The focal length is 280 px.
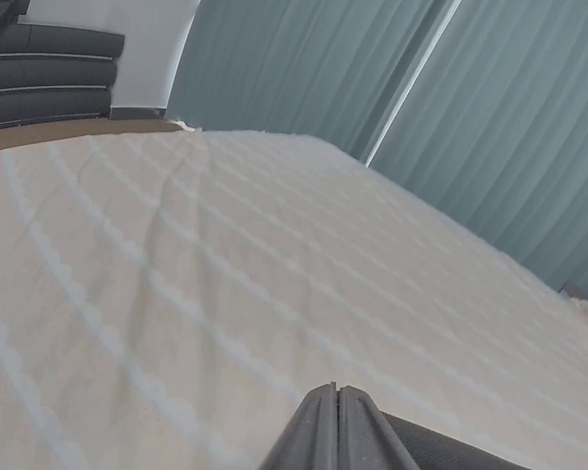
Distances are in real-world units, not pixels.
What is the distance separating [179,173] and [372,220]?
43.0cm

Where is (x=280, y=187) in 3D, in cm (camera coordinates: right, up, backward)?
(-3.0, 10.1, -58.9)

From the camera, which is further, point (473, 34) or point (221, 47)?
point (221, 47)

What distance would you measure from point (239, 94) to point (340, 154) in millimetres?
962

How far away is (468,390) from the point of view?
10.97 inches

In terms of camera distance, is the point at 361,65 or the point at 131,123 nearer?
the point at 361,65

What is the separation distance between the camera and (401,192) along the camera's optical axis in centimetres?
104.4

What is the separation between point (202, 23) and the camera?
161.6 cm

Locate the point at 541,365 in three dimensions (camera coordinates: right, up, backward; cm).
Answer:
(48.5, -26.0, -38.0)

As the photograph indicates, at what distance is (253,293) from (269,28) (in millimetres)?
1758

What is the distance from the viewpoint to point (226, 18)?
1544 mm

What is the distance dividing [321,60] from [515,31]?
104.6 centimetres

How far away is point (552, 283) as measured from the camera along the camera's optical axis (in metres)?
1.20

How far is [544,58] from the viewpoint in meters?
0.89

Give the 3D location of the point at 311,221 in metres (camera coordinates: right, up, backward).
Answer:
(0.032, 0.026, -0.510)

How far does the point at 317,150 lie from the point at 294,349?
90.5cm

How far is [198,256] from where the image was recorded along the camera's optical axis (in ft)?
1.05

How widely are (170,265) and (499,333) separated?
1.859 ft

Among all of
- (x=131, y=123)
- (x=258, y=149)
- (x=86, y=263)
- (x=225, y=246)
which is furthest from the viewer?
(x=131, y=123)

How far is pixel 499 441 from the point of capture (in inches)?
8.58

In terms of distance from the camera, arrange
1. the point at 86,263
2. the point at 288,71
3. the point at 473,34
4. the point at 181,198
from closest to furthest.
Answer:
the point at 86,263
the point at 181,198
the point at 473,34
the point at 288,71

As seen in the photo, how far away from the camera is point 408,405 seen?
0.784ft

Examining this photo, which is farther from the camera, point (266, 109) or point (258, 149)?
point (266, 109)
